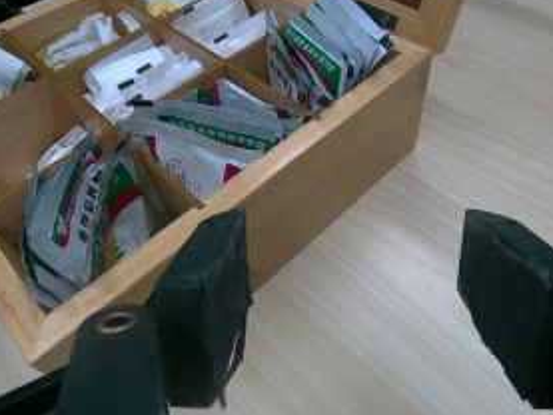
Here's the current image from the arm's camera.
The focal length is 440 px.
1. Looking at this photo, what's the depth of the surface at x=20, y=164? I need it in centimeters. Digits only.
27.1
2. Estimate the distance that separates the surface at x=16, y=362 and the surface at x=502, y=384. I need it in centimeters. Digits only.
24.1
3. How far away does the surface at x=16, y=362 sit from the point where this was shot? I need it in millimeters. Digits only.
233
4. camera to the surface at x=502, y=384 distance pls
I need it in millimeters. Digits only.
192
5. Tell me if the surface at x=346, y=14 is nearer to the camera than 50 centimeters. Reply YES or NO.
YES.
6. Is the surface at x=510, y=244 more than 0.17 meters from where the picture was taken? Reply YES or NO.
NO.
